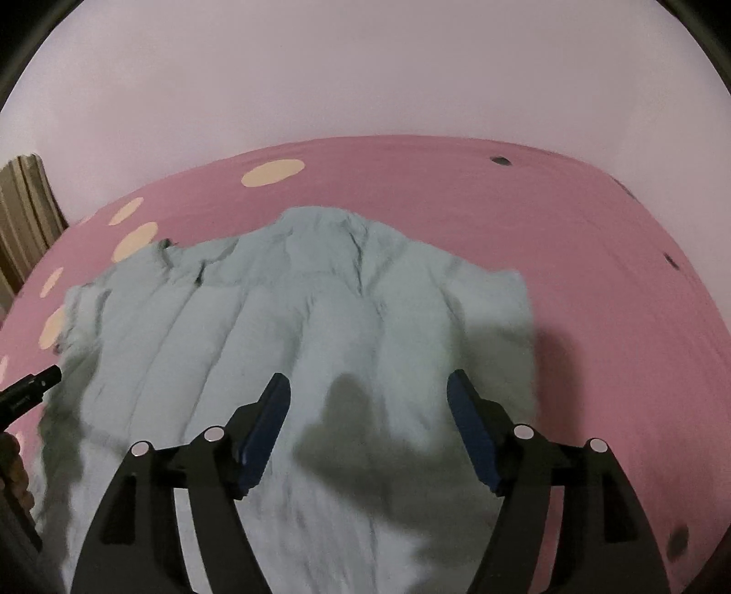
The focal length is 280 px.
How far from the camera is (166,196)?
44.9 centimetres

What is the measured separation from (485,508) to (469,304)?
0.439 ft

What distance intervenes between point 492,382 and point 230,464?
0.14 metres

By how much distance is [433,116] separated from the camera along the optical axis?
0.48 meters

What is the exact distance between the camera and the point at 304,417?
14.5cm

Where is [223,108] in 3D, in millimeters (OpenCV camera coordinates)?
(-327, -443, 459)

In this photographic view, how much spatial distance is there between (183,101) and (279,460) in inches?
29.43

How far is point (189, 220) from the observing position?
0.35 metres

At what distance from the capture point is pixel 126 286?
0.778ft

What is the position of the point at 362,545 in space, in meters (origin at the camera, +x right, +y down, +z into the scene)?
(-0.003, 0.111, 0.097)

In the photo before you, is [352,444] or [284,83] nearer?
[352,444]

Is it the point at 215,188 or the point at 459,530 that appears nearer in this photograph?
the point at 459,530

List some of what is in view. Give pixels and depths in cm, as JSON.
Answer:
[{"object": "pink sheet", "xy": [594, 283], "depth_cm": 22.0}]

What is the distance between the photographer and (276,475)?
0.398 feet

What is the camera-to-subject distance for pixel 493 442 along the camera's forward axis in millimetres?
70

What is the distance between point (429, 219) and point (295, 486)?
0.27 metres

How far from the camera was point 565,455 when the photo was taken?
63 mm

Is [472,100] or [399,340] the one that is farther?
[472,100]
